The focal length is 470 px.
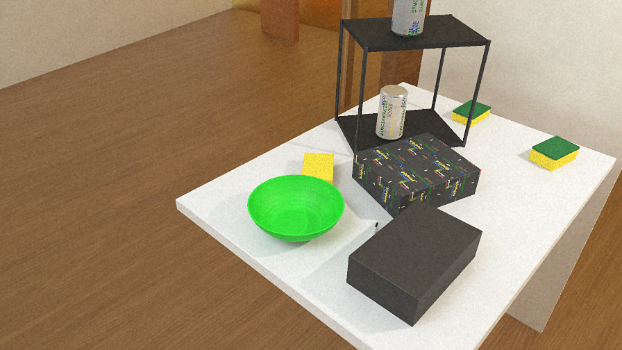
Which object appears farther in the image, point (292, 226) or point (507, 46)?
point (507, 46)

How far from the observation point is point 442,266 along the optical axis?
75.3 centimetres

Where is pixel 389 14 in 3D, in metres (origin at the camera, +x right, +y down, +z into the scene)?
(0.366, -0.747, 2.205)

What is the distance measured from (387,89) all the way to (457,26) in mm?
213

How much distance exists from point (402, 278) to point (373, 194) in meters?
0.289

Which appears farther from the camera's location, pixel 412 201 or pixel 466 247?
pixel 412 201

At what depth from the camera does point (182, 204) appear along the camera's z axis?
38.13 inches

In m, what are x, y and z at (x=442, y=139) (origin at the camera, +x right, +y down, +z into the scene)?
(0.328, -0.089, 1.181)

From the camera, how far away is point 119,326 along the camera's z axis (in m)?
1.650

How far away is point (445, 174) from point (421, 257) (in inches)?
9.99

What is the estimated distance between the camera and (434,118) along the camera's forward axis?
1.270 metres

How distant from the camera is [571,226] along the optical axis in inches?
55.96

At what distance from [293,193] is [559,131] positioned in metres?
0.833

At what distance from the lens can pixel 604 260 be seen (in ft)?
6.455

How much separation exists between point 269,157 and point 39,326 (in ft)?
3.747

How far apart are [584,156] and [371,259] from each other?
2.335ft

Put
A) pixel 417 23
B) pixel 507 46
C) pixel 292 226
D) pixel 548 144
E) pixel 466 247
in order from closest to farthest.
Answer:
1. pixel 466 247
2. pixel 292 226
3. pixel 417 23
4. pixel 548 144
5. pixel 507 46

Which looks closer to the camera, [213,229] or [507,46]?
[213,229]

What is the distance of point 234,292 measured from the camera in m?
1.785

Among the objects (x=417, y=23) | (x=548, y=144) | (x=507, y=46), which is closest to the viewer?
(x=417, y=23)

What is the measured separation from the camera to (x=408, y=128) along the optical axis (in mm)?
1220

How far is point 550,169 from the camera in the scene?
1091 mm

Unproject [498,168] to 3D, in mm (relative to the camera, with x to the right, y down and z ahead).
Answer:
(434, -15, 1100)
